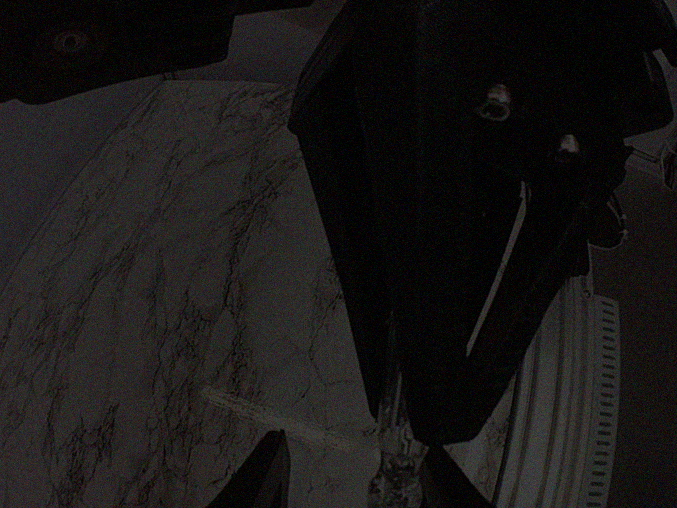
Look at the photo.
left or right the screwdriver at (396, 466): right
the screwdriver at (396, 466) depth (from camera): 0.07 metres
